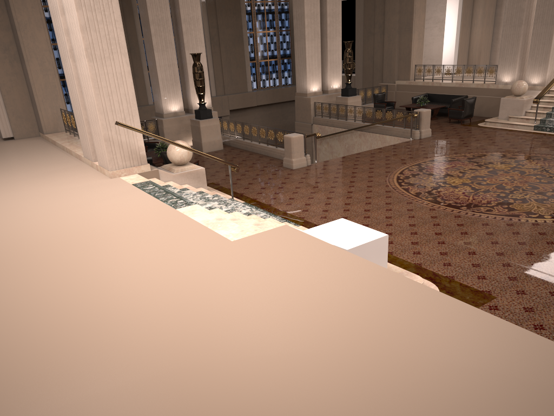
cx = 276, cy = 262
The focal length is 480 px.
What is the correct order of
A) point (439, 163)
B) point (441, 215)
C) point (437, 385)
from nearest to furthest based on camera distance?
point (437, 385) → point (441, 215) → point (439, 163)

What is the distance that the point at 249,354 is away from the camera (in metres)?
3.45

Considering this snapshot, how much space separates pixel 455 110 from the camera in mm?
16184

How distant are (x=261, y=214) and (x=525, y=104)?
1166cm

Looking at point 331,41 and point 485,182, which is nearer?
point 485,182

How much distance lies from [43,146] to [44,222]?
644cm

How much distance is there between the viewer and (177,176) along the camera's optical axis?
29.9 feet

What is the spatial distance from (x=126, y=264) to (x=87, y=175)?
445 centimetres

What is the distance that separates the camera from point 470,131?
49.4ft

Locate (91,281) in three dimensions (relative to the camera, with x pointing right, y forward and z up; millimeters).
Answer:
(-1834, 4703, -189)

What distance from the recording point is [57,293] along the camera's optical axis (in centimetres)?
453

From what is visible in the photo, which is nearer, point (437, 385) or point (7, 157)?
point (437, 385)

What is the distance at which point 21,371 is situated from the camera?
11.3 feet

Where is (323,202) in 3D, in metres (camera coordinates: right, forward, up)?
(0.94, 9.53, 1.20)

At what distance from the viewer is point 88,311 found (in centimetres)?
417

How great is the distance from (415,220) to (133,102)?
17.4 feet

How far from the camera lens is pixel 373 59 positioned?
21179 millimetres

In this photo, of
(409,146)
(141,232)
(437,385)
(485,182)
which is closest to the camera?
(437,385)

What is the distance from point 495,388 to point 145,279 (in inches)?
126

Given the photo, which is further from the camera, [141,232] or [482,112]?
[482,112]

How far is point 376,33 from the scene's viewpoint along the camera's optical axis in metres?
20.6

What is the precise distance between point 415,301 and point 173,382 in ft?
6.76

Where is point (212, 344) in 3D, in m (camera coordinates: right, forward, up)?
(-0.48, 3.59, -0.62)
